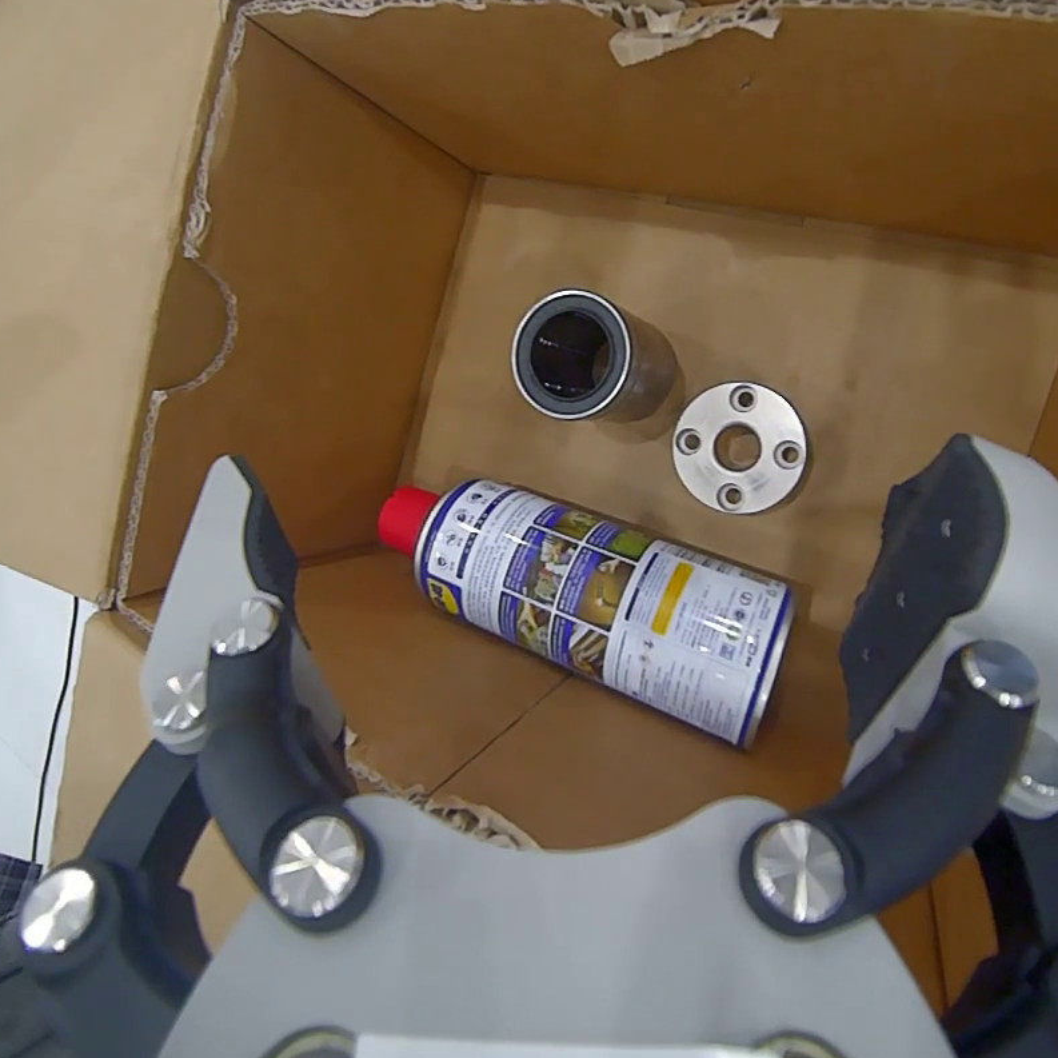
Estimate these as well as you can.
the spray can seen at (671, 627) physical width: 2.4 inches
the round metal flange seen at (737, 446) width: 2.2 inches
